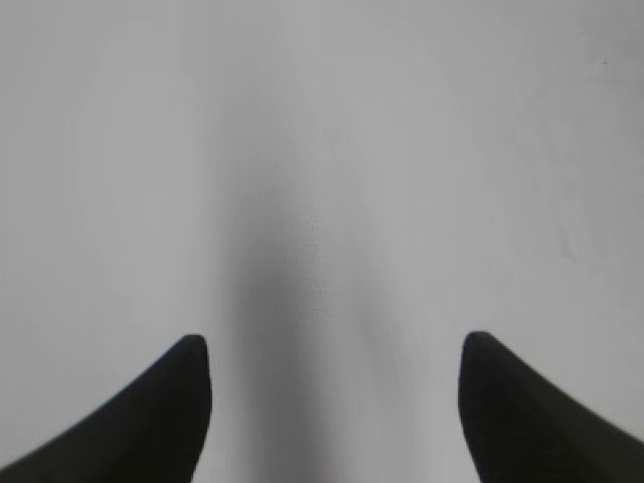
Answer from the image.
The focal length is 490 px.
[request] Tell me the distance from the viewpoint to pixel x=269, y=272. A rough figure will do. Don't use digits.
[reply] fourteen inches
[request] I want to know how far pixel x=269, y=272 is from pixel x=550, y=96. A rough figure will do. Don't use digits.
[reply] ten inches
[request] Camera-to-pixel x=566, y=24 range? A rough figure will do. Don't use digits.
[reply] fifteen inches
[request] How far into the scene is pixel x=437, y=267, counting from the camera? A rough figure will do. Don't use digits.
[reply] fourteen inches
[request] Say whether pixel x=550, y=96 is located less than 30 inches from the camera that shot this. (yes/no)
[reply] yes
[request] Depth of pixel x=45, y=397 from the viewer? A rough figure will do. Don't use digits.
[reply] fourteen inches
